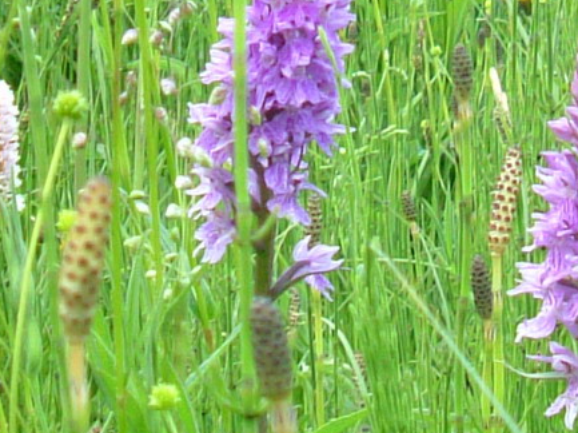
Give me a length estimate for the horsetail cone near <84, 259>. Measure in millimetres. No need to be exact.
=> 26
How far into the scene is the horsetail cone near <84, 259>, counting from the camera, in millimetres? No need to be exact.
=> 331
